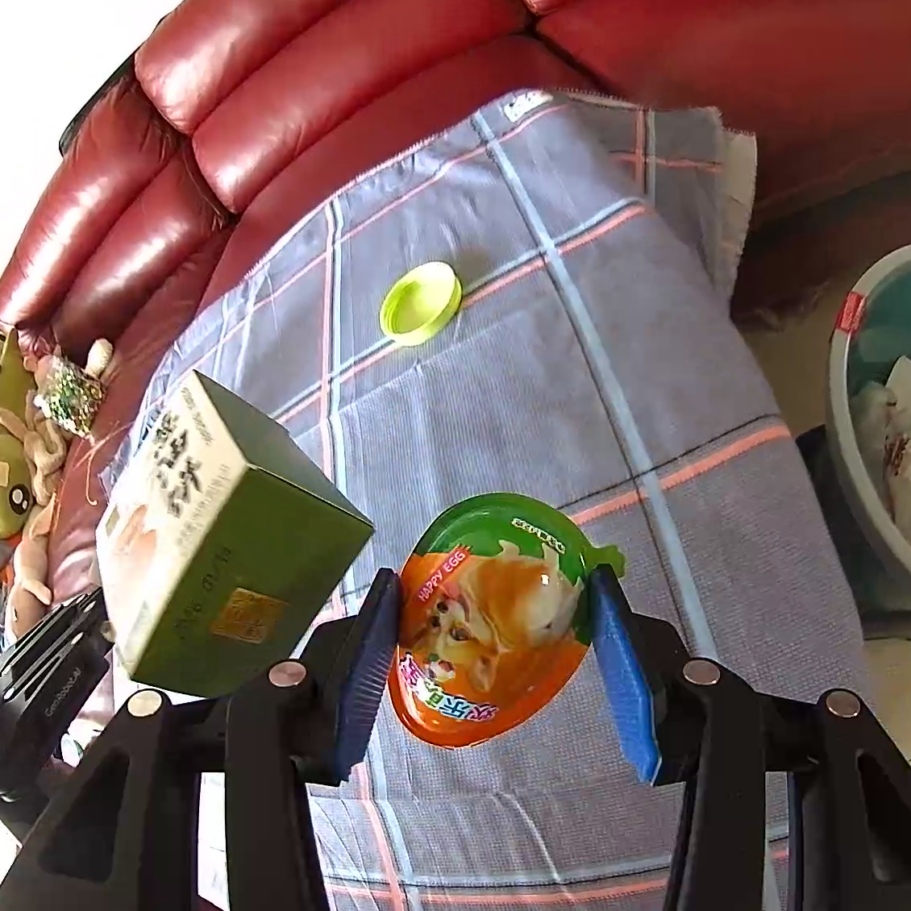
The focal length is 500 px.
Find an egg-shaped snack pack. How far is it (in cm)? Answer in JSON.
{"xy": [495, 614], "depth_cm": 10.4}
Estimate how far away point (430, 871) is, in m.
0.171
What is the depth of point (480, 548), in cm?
11.2
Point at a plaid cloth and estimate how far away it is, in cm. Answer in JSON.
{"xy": [584, 388], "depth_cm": 22.6}
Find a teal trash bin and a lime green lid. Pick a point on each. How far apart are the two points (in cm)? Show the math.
Teal trash bin: at (906, 550), depth ≈ 17.0 cm
Lime green lid: at (422, 304), depth ≈ 30.1 cm
Gap in the image plane ≈ 27.7 cm
Depth gap = 30.1 - 17.0 = 13.1 cm
Distance = √(gap in the image plane² + depth gap²) = √(27.7² + 13.1²) = 30.6 cm
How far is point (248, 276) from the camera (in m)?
0.472
